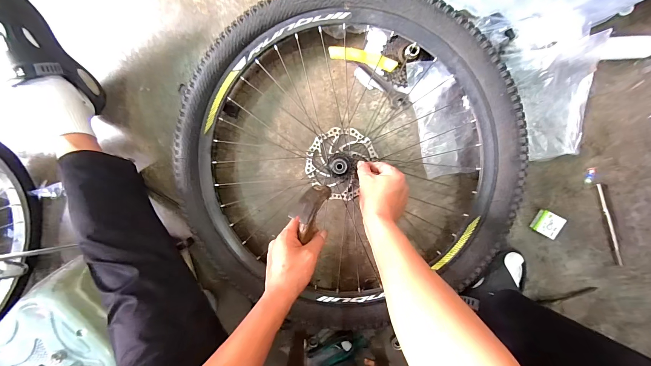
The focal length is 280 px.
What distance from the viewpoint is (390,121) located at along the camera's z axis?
58.2 centimetres

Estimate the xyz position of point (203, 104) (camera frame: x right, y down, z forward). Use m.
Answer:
(-0.235, -0.152, 0.540)

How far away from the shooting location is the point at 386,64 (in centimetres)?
51.5

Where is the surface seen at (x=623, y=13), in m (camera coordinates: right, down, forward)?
(0.550, -0.314, 0.514)

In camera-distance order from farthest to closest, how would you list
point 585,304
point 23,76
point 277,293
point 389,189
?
point 585,304 > point 23,76 > point 389,189 > point 277,293

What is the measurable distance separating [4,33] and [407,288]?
2.404ft

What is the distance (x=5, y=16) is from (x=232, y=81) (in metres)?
0.358

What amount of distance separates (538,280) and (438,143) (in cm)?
36.9

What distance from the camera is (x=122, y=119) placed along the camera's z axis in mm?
634

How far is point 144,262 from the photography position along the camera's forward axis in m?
0.453

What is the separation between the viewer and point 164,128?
2.063ft

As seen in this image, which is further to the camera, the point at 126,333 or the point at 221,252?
the point at 221,252

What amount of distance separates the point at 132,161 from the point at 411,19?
64.5 centimetres

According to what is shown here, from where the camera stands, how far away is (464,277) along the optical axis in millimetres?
522

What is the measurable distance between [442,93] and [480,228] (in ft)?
0.894

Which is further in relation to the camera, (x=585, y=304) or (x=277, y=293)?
(x=585, y=304)

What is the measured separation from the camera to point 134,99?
2.038 ft

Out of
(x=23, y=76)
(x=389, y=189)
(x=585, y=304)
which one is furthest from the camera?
(x=585, y=304)

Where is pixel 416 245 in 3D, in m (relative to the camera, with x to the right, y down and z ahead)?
(0.194, 0.133, 0.597)

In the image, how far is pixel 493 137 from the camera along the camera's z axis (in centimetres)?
49.7

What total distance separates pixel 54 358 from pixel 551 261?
92.0 centimetres

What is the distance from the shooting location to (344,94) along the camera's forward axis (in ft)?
1.915

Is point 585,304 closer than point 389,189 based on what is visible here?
No
